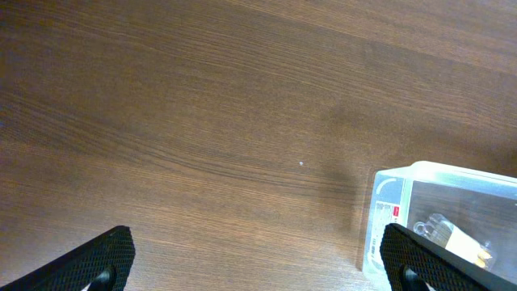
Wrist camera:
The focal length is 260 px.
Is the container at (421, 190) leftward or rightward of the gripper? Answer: right
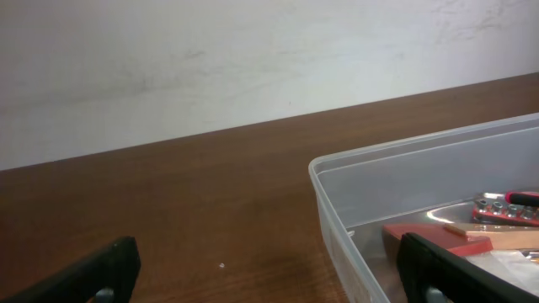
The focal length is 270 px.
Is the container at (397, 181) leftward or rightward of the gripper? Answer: right
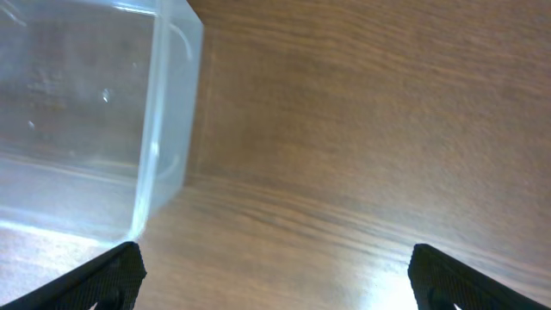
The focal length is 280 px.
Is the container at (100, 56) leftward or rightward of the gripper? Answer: left
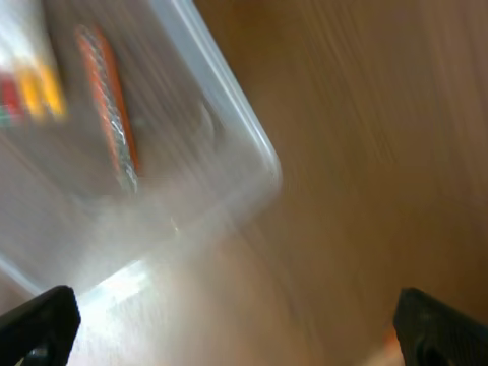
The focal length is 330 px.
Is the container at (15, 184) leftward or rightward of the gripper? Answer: left
